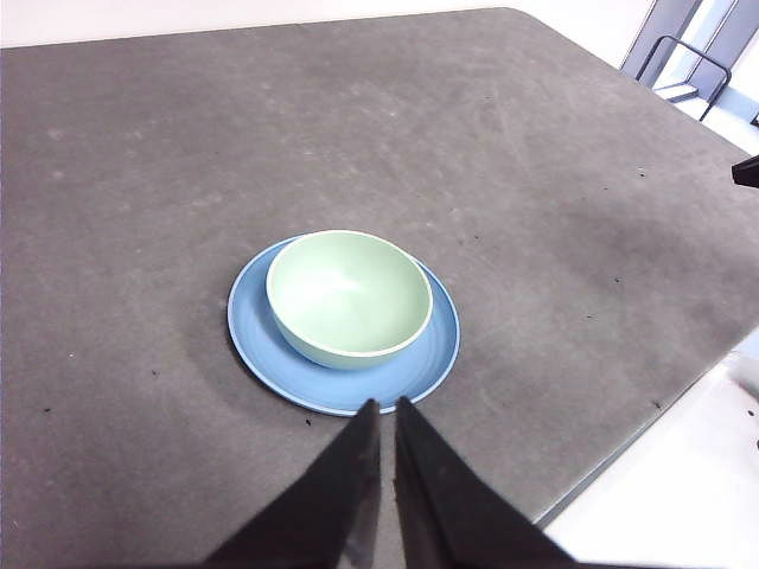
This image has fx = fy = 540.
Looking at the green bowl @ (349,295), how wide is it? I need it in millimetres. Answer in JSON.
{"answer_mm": 137}

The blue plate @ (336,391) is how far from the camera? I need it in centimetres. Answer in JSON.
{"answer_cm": 43.2}

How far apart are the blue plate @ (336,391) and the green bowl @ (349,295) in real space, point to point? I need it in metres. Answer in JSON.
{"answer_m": 0.101}

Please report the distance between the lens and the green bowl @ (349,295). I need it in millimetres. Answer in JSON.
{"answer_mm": 499}

